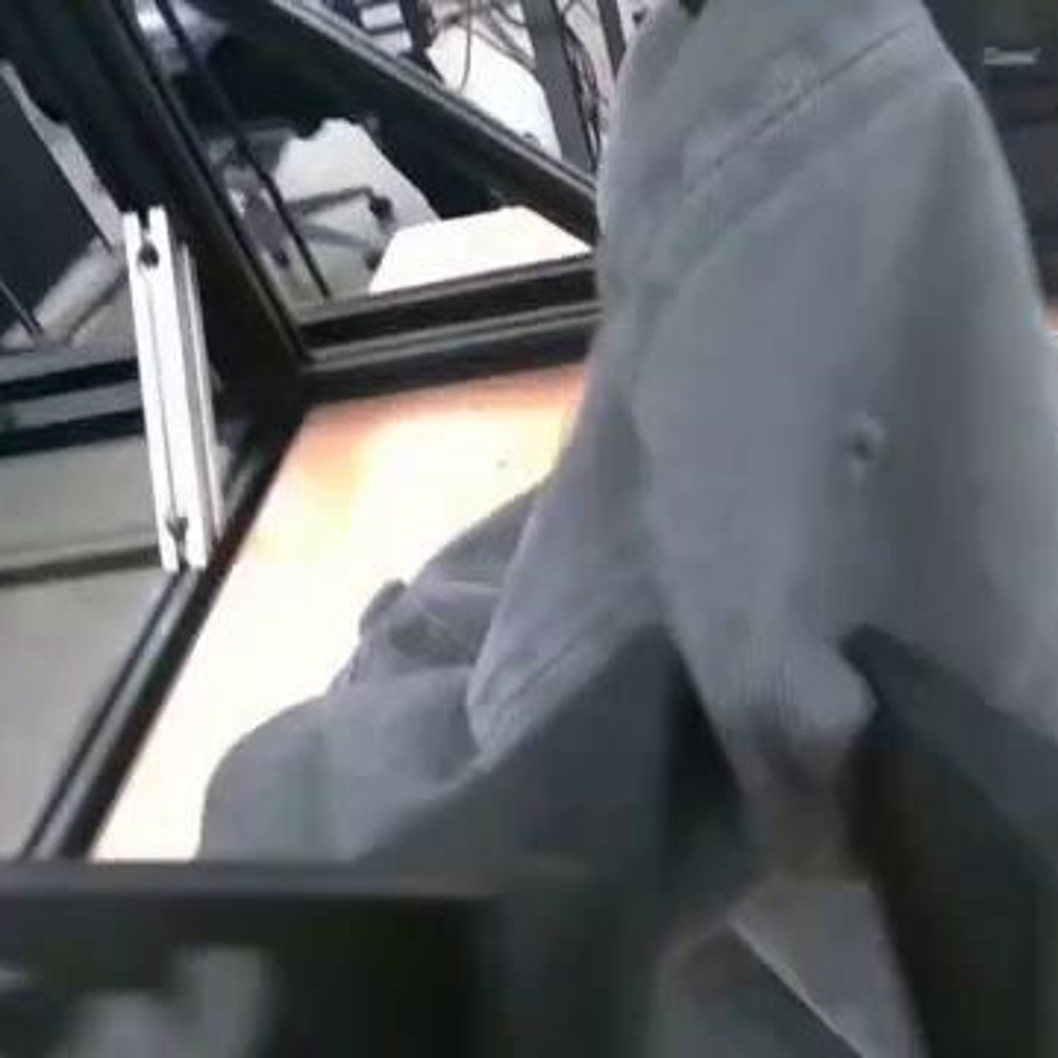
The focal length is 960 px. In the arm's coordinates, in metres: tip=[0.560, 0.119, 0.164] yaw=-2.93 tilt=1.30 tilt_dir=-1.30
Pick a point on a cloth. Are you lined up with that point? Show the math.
Cloth: pixel (827, 383)
Going straight down, the gripper lands at: (768, 683)
Offset right in the image ~ 0.012 m
Offset up in the image ~ 0.013 m
Image right, in the arm's axes = (cos(yaw), sin(yaw)) = (cos(-2.93), sin(-2.93)) = (-0.978, -0.210)
Image up, in the arm's axes = (-sin(yaw), cos(yaw)) = (0.210, -0.978)
Move = offset right * image right + offset up * image up = 0.012 * (-0.978, -0.210) + 0.013 * (0.210, -0.978) = (-0.009, -0.015) m
Target = tip + move = (0.560, 0.119) + (-0.009, -0.015) = (0.551, 0.104) m
Distance to move = sqrt((-0.009)**2 + (-0.015)**2) = 0.017 m
Lined up (within 0.02 m)? 0.017 < 0.02, so yes
